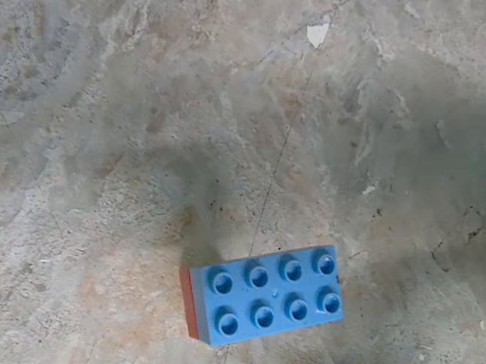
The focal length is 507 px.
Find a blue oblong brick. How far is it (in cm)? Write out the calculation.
Pixel: (260, 296)
Edge pixels: (193, 309), (339, 281)
Apparent size = sqrt((339 - 193)**2 + (309 - 281)**2) = 149 px
Actual size ~ 6.6 cm
Depth = focal length * actual size / apparent size = 507 * 6.6 / 149 = 22.5 cm
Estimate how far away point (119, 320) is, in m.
0.314
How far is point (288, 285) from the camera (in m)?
0.220
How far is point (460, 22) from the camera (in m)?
0.404
